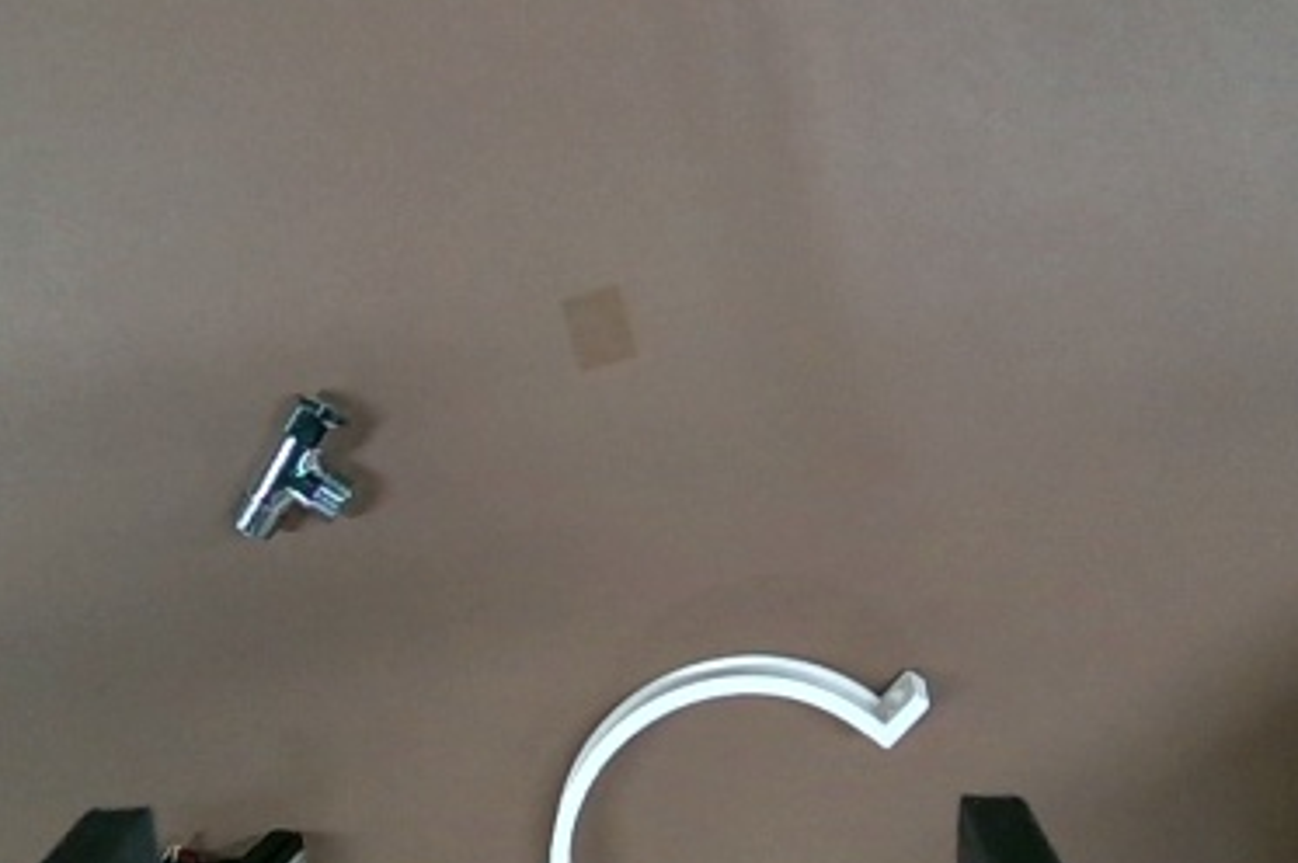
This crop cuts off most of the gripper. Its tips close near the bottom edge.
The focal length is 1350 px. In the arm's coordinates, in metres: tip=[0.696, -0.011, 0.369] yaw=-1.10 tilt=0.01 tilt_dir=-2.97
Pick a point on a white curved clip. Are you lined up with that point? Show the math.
White curved clip: at (885, 718)
Going straight down, the gripper lands at: (629, 382)
Offset right in the picture ≈ 0.098 m
Offset up in the picture ≈ -0.133 m
Picture right, in the arm's axes = (cos(yaw), sin(yaw)) = (cos(-1.10), sin(-1.10)) = (0.454, -0.891)
Picture up, in the arm's axes = (-sin(yaw), cos(yaw)) = (0.891, 0.454)
Move = offset right × picture right + offset up × picture up = 0.098 × (0.454, -0.891) + (-0.133) × (0.891, 0.454) = (-0.074, -0.148) m
Goal = tip + move = (0.696, -0.011) + (-0.074, -0.148) = (0.622, -0.159) m
Length of the move = √((-0.074)² + (-0.148)²) = 0.165 m
Lined up (within 0.02 m)? 0.165 ≥ 0.02, so no
